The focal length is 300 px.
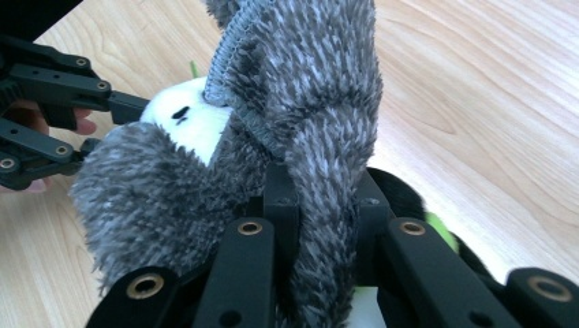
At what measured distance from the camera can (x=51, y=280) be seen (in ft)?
0.82

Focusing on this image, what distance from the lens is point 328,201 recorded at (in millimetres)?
78

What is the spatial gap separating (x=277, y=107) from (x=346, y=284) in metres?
0.05

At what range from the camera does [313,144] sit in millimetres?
82

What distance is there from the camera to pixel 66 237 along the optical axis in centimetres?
25.9

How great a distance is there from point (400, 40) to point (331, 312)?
236 millimetres

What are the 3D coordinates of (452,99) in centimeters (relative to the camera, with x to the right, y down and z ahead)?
(12.3, -4.8, 22.2)

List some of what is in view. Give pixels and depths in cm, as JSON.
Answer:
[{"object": "panda", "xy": [187, 123], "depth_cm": 14.2}, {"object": "fuzzy grey cloth", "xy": [307, 129], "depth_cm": 8.3}]

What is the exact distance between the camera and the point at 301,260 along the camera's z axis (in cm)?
7.8

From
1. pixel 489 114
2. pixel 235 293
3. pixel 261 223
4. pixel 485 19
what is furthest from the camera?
pixel 485 19

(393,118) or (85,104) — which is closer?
(85,104)

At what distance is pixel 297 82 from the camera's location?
8.2 cm

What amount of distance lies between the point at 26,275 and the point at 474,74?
40.5 cm

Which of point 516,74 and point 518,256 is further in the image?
point 516,74

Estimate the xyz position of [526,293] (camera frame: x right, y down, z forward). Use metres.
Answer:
(0.043, 0.023, 0.053)

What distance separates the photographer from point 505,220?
19.0 centimetres

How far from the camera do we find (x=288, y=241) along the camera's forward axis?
0.258 ft
